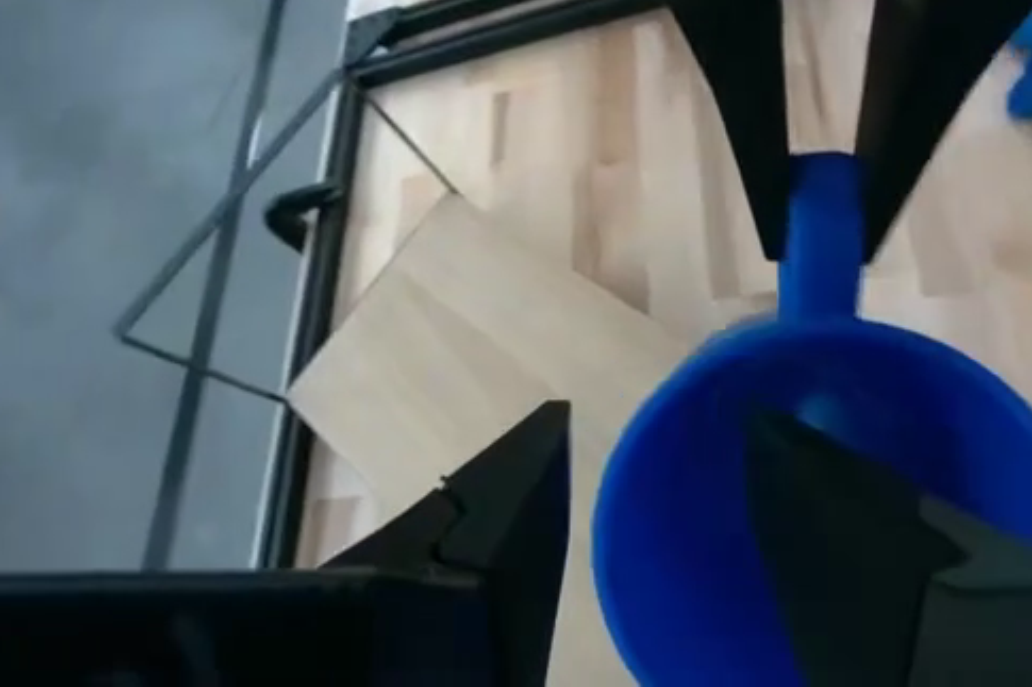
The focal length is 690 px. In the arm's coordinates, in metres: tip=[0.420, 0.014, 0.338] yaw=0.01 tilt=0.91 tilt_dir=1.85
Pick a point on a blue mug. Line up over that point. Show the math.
Blue mug: pixel (879, 386)
Where the gripper would land: (732, 526)
Error right in the image ≈ 0.037 m
Error up in the image ≈ 0.018 m
Image right, in the arm's axes = (cos(yaw), sin(yaw)) = (cos(0.01), sin(0.01)) = (1.000, 0.010)
Image up, in the arm's axes = (-sin(yaw), cos(yaw)) = (-0.010, 1.000)
Move = error right × image right + error up × image up = 0.037 × (1.000, 0.010) + 0.018 × (-0.010, 1.000) = (0.037, 0.018) m
Goal = tip + move = (0.420, 0.014) + (0.037, 0.018) = (0.457, 0.032) m
Length of the move = √(0.037² + 0.018²) = 0.041 m
Lined up already (within 0.02 m)? 0.041 ≥ 0.02, so no
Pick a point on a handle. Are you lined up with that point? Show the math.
Handle: pixel (824, 254)
Where the gripper would land: (732, 526)
Error right in the image ≈ 0.031 m
Error up in the image ≈ 0.038 m
Image right, in the arm's axes = (cos(yaw), sin(yaw)) = (cos(0.01), sin(0.01)) = (1.000, 0.010)
Image up, in the arm's axes = (-sin(yaw), cos(yaw)) = (-0.010, 1.000)
Move = error right × image right + error up × image up = 0.031 × (1.000, 0.010) + 0.038 × (-0.010, 1.000) = (0.031, 0.038) m
Goal = tip + move = (0.420, 0.014) + (0.031, 0.038) = (0.451, 0.052) m
Length of the move = √(0.031² + 0.038²) = 0.049 m
Lined up (within 0.02 m)? 0.049 ≥ 0.02, so no
